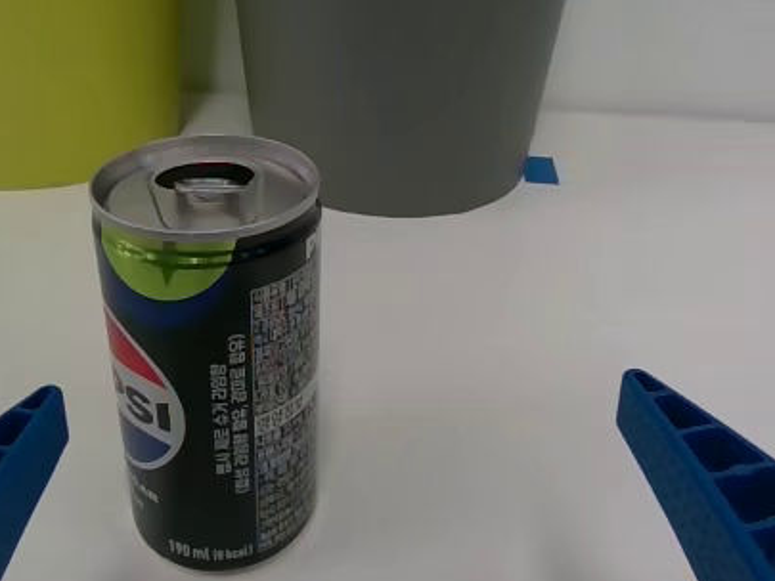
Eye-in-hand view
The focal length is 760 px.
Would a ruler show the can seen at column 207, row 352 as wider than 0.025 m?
Yep.
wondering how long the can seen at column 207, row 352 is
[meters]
About 0.111 m.
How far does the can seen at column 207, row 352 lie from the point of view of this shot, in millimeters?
About 161 mm.
